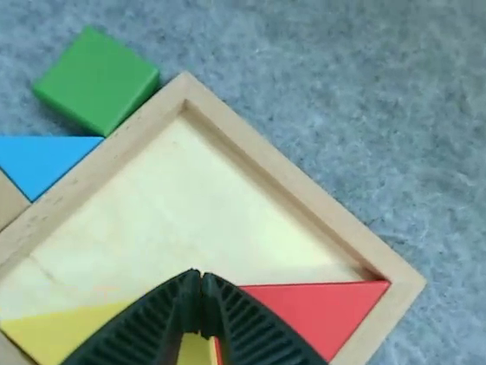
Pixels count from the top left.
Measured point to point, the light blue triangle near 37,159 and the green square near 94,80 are 3.6cm apart.
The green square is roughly 3.5cm across.
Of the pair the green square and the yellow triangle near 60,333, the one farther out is the green square.
